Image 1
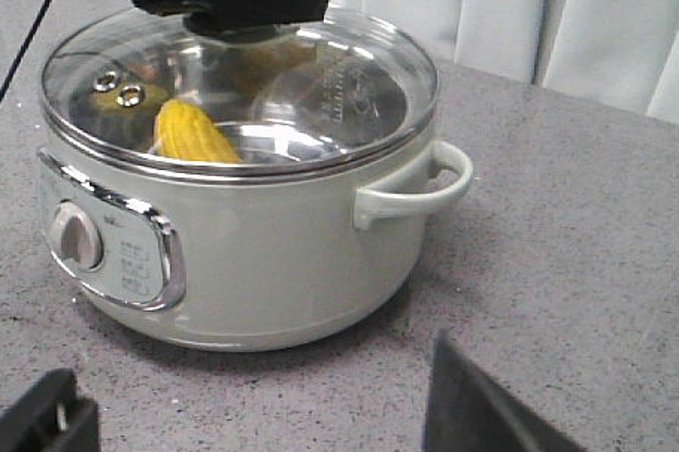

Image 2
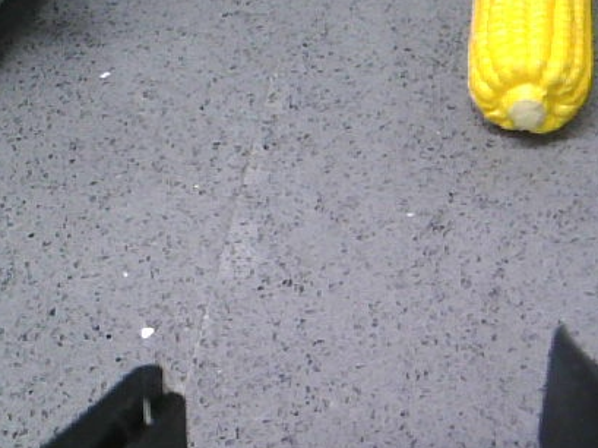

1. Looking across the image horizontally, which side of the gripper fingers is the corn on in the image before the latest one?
Left.
